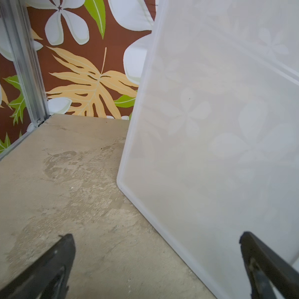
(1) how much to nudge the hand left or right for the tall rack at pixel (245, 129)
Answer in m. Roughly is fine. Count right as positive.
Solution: 0.07
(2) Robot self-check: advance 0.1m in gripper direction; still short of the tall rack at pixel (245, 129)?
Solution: nope
